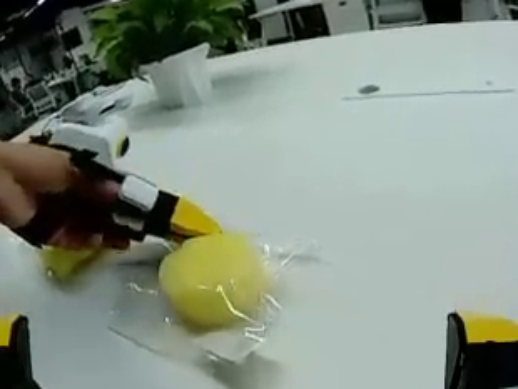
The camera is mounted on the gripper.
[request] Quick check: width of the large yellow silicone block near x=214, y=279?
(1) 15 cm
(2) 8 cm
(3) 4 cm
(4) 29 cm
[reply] (2) 8 cm
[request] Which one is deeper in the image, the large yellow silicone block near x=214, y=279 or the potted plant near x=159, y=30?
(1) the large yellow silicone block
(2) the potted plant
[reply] (2) the potted plant
